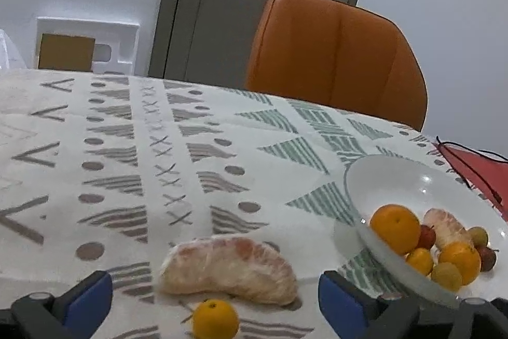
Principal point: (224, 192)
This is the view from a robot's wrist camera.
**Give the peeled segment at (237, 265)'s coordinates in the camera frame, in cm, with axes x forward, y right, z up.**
(23.6, 1.2, -5.0)

